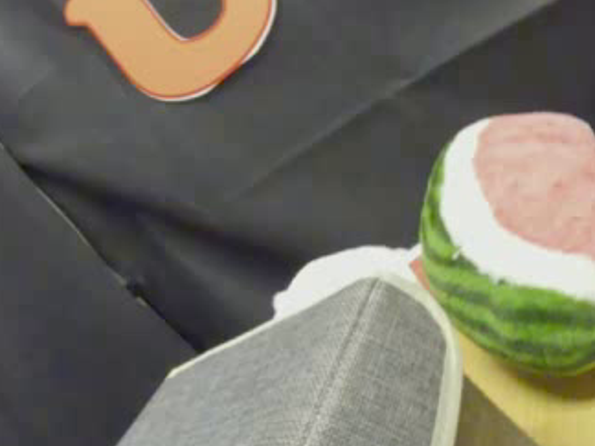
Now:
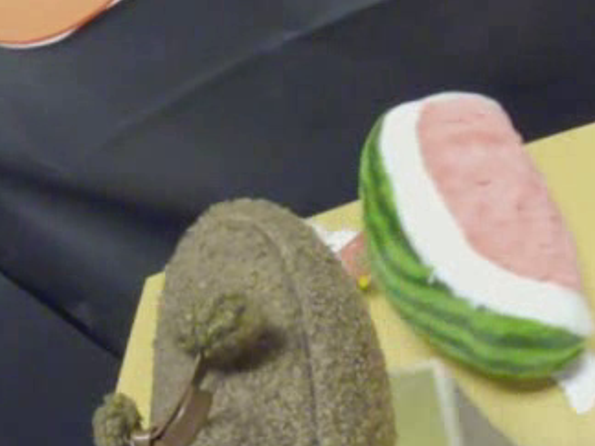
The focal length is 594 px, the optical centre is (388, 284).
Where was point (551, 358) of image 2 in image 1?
[581, 338]
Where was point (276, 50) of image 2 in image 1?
[393, 97]
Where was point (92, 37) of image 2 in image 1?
[231, 91]
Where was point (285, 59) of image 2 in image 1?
[402, 105]
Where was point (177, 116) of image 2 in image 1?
[311, 164]
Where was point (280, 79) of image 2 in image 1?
[400, 125]
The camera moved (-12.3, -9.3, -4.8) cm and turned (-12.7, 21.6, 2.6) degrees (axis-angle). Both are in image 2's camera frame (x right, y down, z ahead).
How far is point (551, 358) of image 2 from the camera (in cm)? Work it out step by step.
Same point in image 1: (581, 338)
Lens distortion: too large to triangulate
Depth by eye ≈ 37.2 cm
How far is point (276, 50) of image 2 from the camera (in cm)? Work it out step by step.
Same point in image 1: (393, 97)
Lens distortion: too large to triangulate
Depth by eye ≈ 61.9 cm
